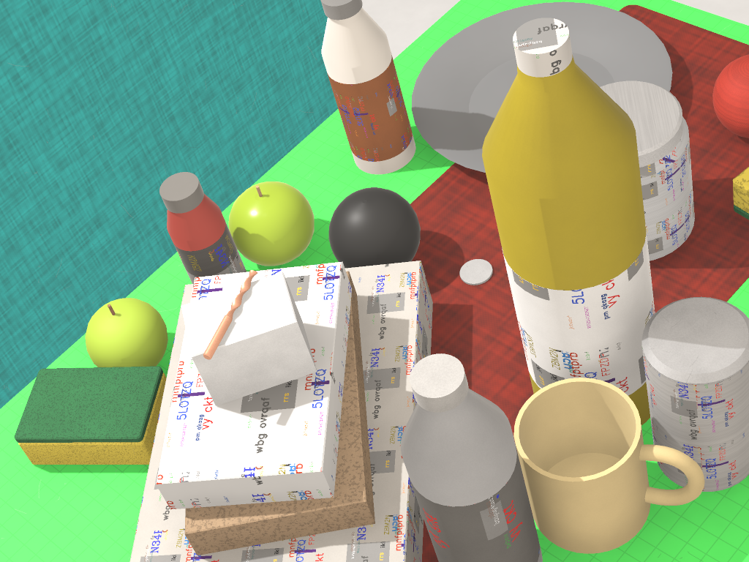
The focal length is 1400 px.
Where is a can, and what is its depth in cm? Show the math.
Position in the image: (700, 387)
Opposite edges: (695, 297), (695, 460)
Span in the image = 460 − 297 = 163 px
Physical span ≈ 10.3 cm
Depth = focal length × physical span ÷ span in the image = 1400 × 10.3 ÷ 163 = 88.5 cm
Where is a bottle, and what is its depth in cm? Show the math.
Position in the image: (570, 219)
Opposite edges: (498, 231), (643, 215)
Span in the image = √((643 − 498)² + (231 − 215)²) = 146 px
Physical span ≈ 8.5 cm
Depth = focal length × physical span ÷ span in the image = 1400 × 8.5 ÷ 146 = 81.5 cm
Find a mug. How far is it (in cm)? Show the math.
Position in the image: (589, 445)
Opposite edges: (547, 385), (639, 529)
Span in the image = √((639 − 547)² + (529 − 385)²) = 171 px
Physical span ≈ 10.9 cm
Depth = focal length × physical span ÷ span in the image = 1400 × 10.9 ÷ 171 = 89.2 cm
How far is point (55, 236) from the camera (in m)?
1.45
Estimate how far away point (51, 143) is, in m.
1.40
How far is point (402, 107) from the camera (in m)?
1.13
